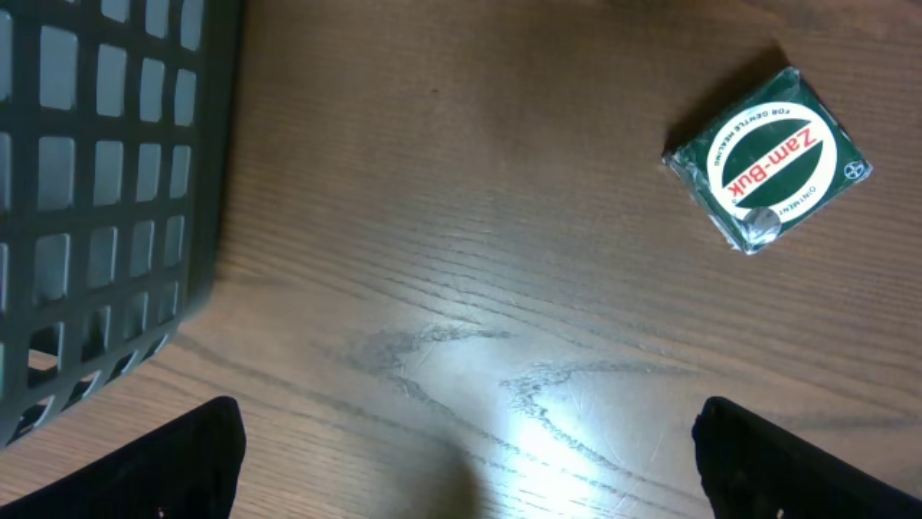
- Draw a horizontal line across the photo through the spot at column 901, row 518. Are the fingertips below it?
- No.
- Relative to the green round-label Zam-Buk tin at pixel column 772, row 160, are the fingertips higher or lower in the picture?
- Lower.
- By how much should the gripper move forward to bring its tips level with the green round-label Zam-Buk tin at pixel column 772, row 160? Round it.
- 14 centimetres.
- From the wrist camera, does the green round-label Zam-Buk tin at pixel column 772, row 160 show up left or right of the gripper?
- Right.
